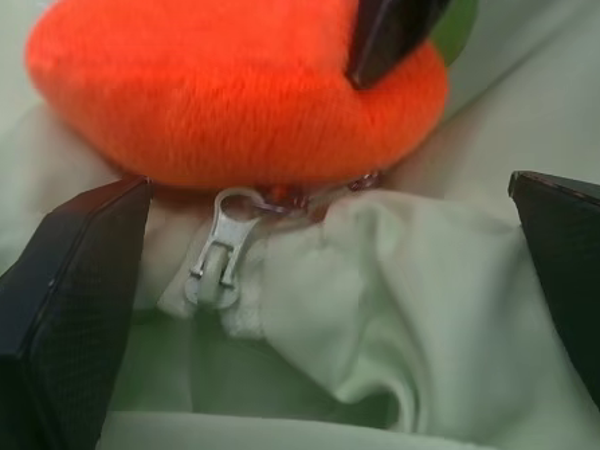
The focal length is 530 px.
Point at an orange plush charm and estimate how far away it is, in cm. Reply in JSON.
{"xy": [202, 78], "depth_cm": 9.5}
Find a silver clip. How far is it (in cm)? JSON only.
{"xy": [211, 286], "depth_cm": 9.2}
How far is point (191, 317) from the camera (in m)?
0.11
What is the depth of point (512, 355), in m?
0.08
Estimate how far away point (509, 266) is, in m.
0.09
